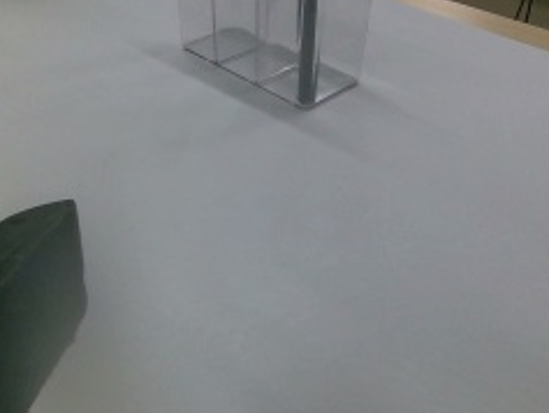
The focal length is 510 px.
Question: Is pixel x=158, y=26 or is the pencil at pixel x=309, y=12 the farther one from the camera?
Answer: Looks like pixel x=158, y=26.

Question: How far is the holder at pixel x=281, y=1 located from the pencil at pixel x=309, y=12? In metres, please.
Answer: That's roughly 0.020 metres.

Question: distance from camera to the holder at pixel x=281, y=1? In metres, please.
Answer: It's 0.274 metres away.

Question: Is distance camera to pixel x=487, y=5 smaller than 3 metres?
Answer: yep

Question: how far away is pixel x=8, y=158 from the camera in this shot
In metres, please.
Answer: Estimated at 0.262 metres.

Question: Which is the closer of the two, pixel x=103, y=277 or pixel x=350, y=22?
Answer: The nearer one is pixel x=103, y=277.

